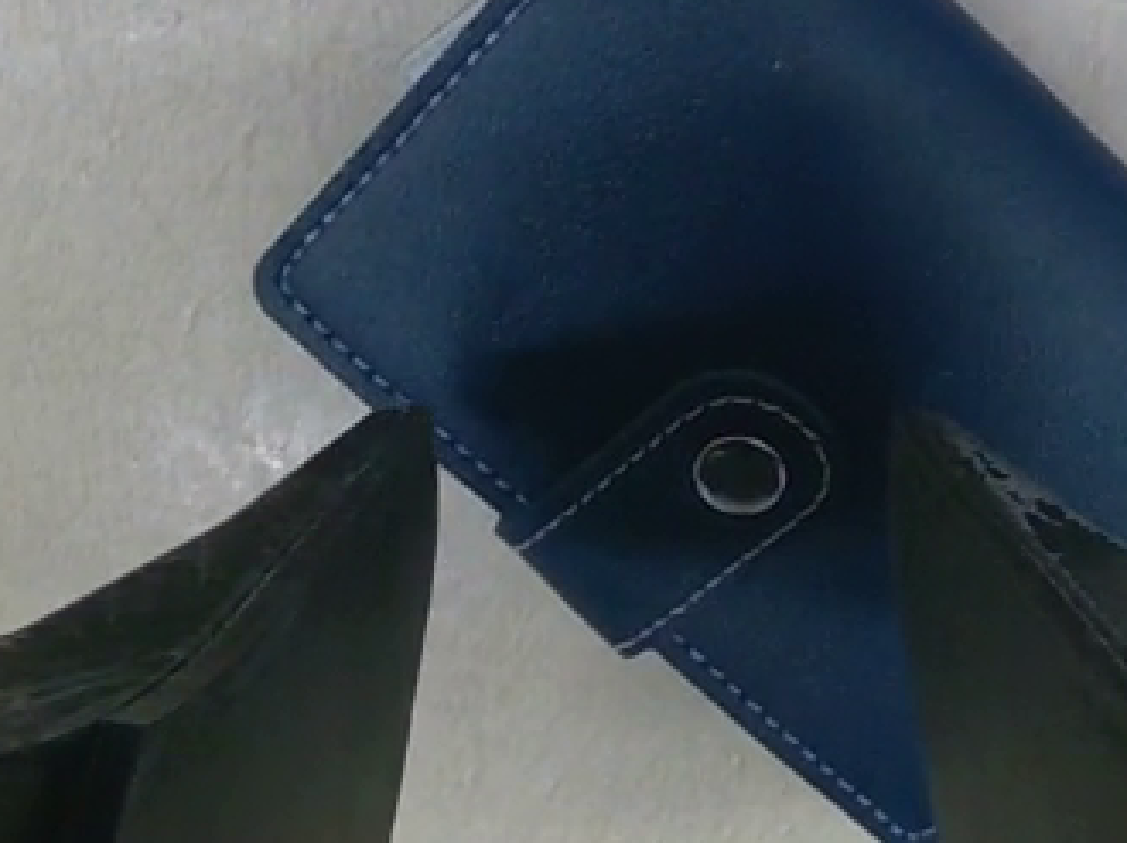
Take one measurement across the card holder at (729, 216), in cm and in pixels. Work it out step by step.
Actual size ~ 7.6 cm
Edges: (578, 613), (1063, 108)
Size in the image = sqrt((1063 - 578)**2 + (613 - 108)**2) = 700 px
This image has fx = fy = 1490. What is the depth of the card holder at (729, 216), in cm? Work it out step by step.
Depth = focal length * actual size / size in the image = 1490 * 7.6 / 700 = 16.2 cm
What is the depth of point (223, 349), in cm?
18.6
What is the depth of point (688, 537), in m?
0.160
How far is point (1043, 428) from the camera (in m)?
0.155
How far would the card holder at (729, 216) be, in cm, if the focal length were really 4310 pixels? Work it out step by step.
Depth = focal length * actual size / size in the image = 4310 * 7.6 / 700 = 46.8 cm
